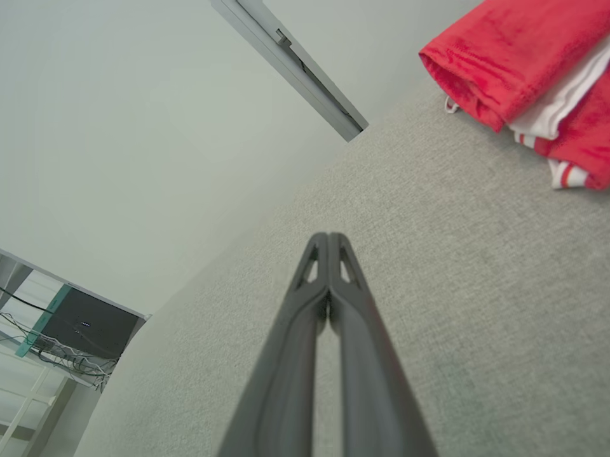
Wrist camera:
| nearer to lens (the surface at (269, 22) / the surface at (591, 277)) | the surface at (591, 277) |
| farther-by the surface at (198, 183) vs the garment at (568, 77) | 664 mm |
| the surface at (538, 120) distance to camera | 143 mm |
| the surface at (145, 414) camera depth | 357 mm |
| camera range to the surface at (604, 157) | 118 mm |
| the surface at (155, 373) distance to camera | 406 mm |
